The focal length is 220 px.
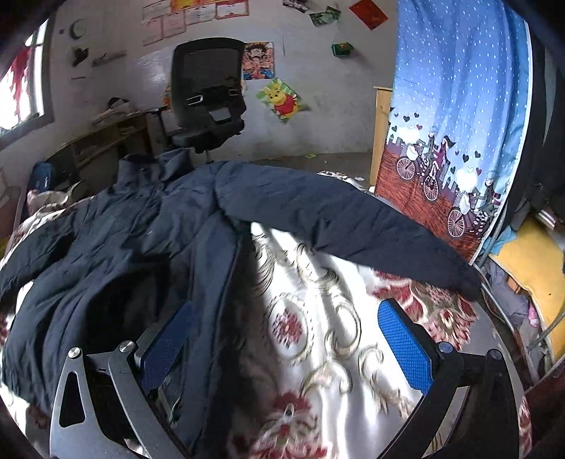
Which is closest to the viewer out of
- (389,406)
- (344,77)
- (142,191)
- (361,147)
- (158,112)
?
(389,406)

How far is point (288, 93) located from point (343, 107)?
520mm

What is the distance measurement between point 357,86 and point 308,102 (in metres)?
0.517

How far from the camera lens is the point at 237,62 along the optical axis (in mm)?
769

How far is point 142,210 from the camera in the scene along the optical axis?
0.374 meters

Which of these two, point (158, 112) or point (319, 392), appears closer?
point (319, 392)

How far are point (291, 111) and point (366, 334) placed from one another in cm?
186.1

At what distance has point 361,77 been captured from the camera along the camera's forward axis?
149.3 centimetres

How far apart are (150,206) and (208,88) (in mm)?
715

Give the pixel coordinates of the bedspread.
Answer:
(317,317)

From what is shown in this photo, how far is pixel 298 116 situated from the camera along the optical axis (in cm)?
167.3

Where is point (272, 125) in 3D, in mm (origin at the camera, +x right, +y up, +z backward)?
(-96, 970, -1686)

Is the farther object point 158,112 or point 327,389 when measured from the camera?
point 158,112

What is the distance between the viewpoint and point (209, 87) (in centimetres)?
76.1

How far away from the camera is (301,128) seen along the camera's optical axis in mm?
1747

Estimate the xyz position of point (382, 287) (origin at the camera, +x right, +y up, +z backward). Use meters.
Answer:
(0.120, -0.061, -0.240)

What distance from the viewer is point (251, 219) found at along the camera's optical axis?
30.7cm

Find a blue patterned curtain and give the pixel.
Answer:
(452, 134)

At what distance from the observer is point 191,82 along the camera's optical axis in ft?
2.264
